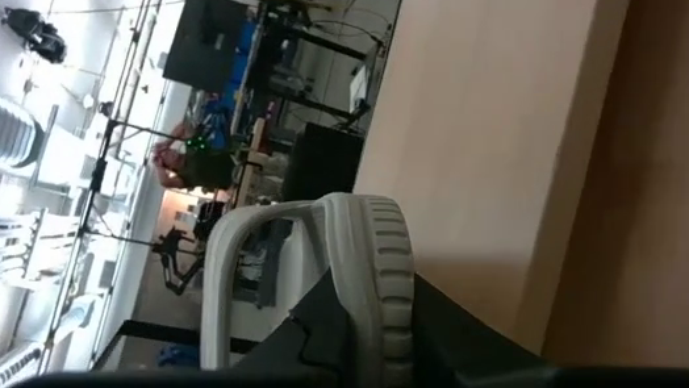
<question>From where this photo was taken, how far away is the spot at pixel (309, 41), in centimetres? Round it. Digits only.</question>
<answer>325</answer>
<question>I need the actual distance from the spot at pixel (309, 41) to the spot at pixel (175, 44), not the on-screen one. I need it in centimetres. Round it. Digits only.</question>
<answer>97</answer>
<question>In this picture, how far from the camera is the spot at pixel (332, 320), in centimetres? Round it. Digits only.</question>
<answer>7</answer>
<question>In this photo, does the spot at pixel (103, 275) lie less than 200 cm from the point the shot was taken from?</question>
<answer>No.</answer>
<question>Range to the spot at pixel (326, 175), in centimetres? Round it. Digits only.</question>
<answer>262</answer>
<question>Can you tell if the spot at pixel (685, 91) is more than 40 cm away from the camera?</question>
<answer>No.</answer>
